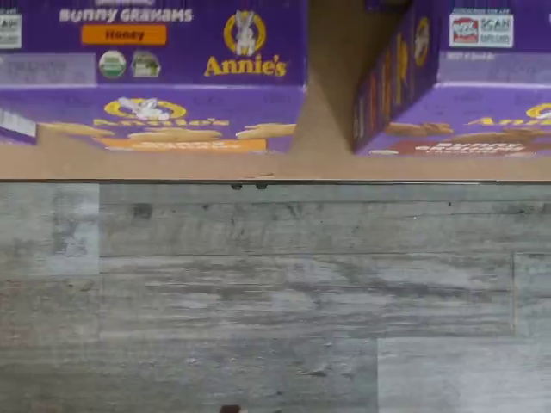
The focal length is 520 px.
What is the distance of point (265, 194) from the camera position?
46.9cm

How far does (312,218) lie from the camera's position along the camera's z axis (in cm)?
47.1

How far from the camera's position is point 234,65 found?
0.655ft

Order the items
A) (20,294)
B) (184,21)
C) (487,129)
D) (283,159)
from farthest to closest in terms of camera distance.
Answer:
(20,294) > (283,159) > (487,129) > (184,21)

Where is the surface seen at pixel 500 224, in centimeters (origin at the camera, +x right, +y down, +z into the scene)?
(19.8, 0.8, 47.5)

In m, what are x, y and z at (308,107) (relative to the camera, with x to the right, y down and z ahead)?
(0.020, -0.084, 0.402)

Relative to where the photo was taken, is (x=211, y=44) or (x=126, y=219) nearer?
(x=211, y=44)

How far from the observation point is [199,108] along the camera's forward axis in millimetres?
229

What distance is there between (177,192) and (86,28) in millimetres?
276

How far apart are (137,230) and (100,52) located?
28.5 centimetres

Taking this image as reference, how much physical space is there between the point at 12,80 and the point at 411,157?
0.289 meters

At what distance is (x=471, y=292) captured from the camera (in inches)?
18.66

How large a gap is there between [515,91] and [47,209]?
398mm

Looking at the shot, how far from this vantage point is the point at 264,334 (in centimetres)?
46.9

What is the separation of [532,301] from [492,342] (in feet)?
0.171

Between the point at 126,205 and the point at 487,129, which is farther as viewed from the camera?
the point at 126,205

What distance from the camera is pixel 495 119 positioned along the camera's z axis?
10.12 inches

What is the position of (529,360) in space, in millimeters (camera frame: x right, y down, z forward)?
(224, 131, 476)

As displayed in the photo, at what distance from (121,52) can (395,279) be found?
13.43 inches

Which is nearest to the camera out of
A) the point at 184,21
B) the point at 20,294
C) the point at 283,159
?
the point at 184,21

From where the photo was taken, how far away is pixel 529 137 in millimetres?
303

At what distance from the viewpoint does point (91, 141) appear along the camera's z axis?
0.336 m
